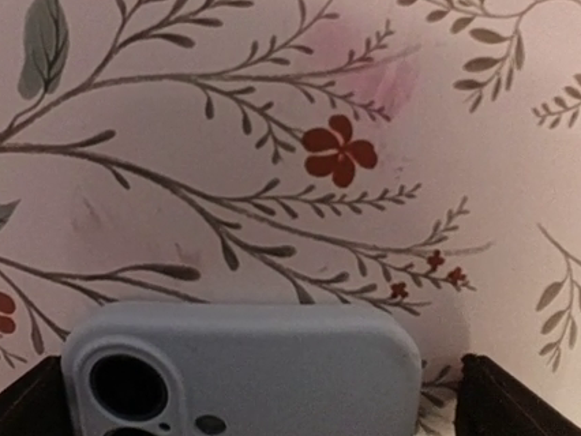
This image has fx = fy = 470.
(1) Looking at this photo, what's the depth of the phone case near <242, 391>? Use a full sentence.
Solution: The distance between the lens and the phone case near <242, 391> is 84 millimeters.
(2) By how much, and which way, is the phone case near <242, 391> off to the side of the gripper? Use a full sentence.
Solution: The off-center distance of the phone case near <242, 391> from the gripper centerline is 5 millimeters to the left.
